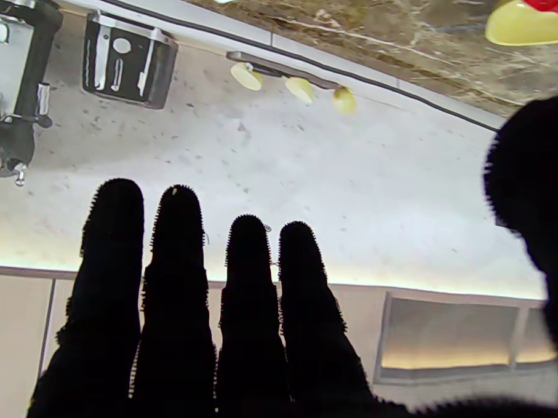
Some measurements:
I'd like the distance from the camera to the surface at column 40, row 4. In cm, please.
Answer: 36.0 centimeters.
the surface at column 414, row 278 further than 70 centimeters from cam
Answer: Nope.
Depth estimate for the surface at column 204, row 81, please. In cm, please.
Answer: 43.6 centimeters.
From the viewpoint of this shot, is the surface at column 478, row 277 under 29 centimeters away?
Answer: Nope.
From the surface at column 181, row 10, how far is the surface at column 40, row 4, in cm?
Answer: 16.8 centimeters.
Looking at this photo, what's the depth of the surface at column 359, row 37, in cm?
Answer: 46.7 centimeters.
